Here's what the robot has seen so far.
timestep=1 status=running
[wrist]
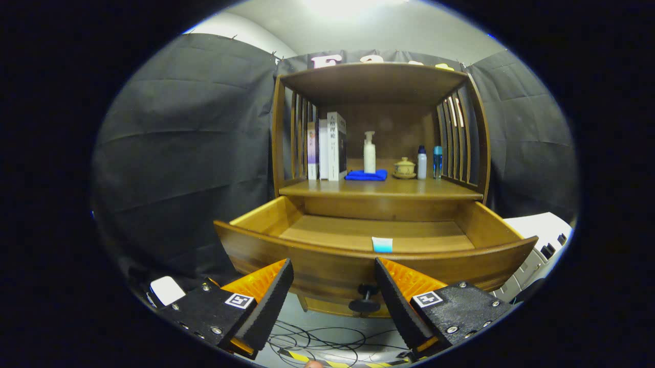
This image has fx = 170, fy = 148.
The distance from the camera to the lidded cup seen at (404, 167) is 54.8 cm.
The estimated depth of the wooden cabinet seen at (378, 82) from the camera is 39.3 cm.
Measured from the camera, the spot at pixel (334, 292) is 17.5 cm away.
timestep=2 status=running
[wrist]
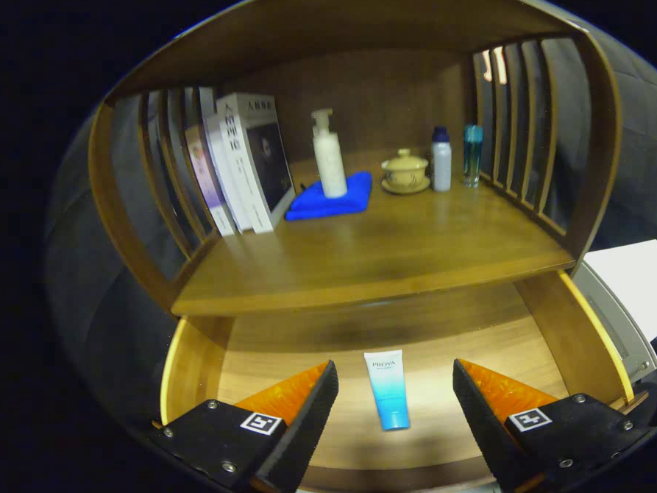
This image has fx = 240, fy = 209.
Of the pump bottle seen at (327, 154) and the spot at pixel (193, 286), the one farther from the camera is the pump bottle seen at (327, 154).
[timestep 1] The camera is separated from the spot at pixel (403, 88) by 41.5 cm.
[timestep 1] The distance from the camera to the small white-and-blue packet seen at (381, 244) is 33.7 cm.
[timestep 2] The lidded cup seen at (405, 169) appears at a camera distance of 36.6 cm.
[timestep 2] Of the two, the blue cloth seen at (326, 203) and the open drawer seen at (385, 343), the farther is the blue cloth.
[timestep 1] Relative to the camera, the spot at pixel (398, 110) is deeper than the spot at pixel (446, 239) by 28.3 cm.
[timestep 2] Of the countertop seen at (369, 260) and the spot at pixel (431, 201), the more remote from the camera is the spot at pixel (431, 201).
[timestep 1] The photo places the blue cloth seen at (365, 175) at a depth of 56.5 cm.
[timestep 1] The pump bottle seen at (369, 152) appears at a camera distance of 57.9 cm.
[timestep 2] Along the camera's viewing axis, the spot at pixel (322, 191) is 44.4 cm out.
